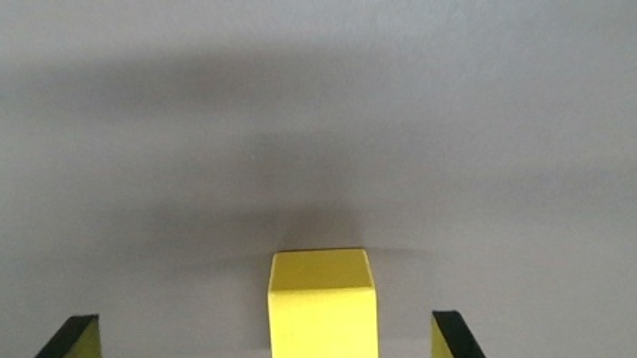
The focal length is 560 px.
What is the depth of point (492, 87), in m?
0.279
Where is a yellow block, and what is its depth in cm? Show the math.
Location: (320, 290)
Edge pixels: (270, 321), (376, 316)
Apparent size = √((376 - 270)² + (321 - 316)²) = 106 px
Physical size ≈ 4.7 cm
Depth = focal length × physical size / apparent size = 560 × 4.7 / 106 = 24.8 cm
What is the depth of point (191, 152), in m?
0.289
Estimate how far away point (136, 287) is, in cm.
30.1
